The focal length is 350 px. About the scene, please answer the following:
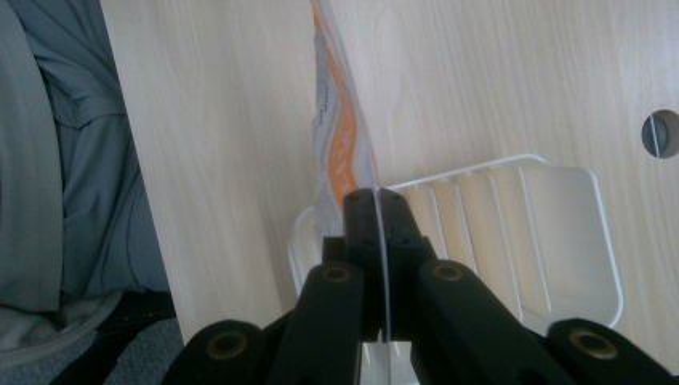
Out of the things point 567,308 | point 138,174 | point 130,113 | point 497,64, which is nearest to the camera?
point 567,308

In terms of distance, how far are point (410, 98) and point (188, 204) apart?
23.6cm

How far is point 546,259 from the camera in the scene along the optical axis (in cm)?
30.1

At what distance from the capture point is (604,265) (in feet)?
0.87

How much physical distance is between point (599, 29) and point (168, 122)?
43.5 centimetres

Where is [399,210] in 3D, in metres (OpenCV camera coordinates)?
(0.017, 0.005, 0.099)

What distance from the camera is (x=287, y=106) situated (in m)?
0.33

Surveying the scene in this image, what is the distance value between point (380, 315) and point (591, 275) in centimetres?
27.7

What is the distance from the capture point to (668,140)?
36.1 centimetres

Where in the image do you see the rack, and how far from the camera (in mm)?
(511, 201), 288 mm

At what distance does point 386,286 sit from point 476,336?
0.087 feet

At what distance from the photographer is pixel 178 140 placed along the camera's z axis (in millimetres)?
324

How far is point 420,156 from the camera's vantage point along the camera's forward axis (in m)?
0.34

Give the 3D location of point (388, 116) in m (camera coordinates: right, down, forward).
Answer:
(0.048, -0.073, 0.337)

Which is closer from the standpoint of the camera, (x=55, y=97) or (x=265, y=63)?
(x=265, y=63)

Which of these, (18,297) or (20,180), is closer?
(20,180)

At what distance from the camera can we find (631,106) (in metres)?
0.36

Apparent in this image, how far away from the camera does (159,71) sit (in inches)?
12.61
